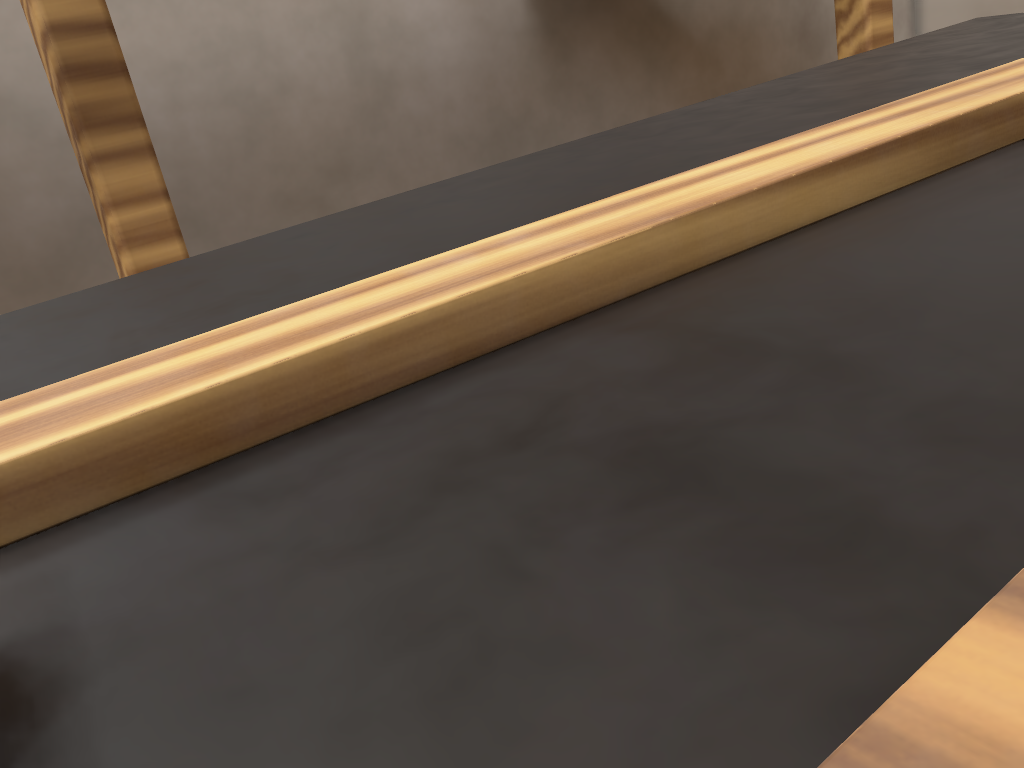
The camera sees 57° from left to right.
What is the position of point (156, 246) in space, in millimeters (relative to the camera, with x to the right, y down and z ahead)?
(-440, -170, 1172)

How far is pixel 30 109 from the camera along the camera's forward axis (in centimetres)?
143.2

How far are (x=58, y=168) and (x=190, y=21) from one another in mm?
318

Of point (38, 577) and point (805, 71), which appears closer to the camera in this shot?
point (38, 577)

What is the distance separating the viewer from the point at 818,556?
0.27m

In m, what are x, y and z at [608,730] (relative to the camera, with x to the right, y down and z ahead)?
(0.023, 0.081, 0.223)

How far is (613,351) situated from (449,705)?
0.24 meters

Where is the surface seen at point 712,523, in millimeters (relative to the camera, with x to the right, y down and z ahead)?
(63, 44, 296)

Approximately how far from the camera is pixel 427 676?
25.4 cm

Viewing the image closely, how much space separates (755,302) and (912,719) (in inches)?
12.64

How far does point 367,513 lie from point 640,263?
0.787 ft

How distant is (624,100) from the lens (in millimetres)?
2050

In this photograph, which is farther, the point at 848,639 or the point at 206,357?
the point at 206,357

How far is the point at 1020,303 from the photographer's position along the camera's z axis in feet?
1.34

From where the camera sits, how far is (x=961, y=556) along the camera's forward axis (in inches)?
10.12

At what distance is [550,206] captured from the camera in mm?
785

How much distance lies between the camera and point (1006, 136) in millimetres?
667

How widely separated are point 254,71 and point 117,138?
53.8 cm

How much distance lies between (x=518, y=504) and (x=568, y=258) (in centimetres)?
19.6

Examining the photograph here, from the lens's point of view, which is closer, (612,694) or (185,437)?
(612,694)

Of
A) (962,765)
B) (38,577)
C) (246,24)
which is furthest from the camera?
(246,24)

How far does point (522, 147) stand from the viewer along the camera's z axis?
6.334 feet

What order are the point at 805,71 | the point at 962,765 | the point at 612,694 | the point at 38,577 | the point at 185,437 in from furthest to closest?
1. the point at 805,71
2. the point at 185,437
3. the point at 38,577
4. the point at 612,694
5. the point at 962,765
